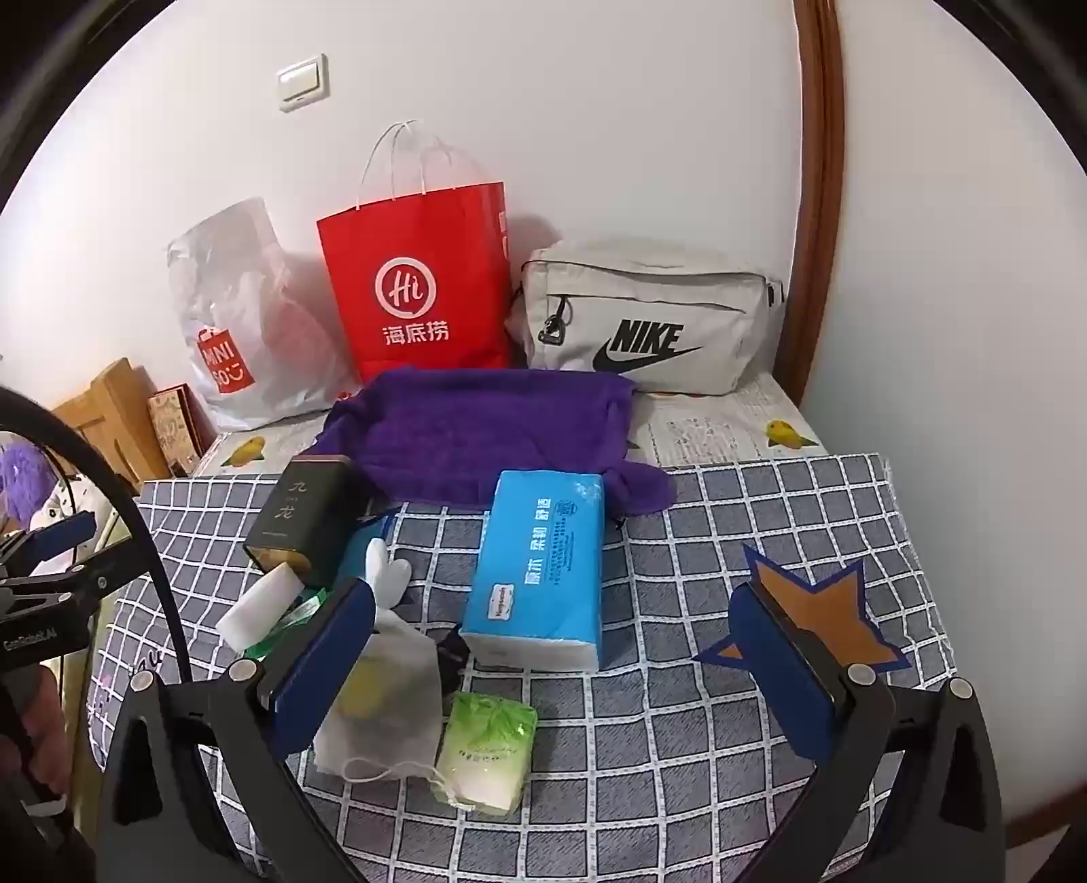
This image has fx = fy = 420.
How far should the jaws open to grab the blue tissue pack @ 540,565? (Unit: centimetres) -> Maybe 8.9 cm.
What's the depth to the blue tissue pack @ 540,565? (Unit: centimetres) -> 28.2 cm or so.
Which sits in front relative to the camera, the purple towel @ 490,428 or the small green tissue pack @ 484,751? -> Closer: the small green tissue pack
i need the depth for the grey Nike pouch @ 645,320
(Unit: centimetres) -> Depth: 49.6 cm.
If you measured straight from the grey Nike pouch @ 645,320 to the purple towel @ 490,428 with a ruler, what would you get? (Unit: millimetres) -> About 236 mm apart.
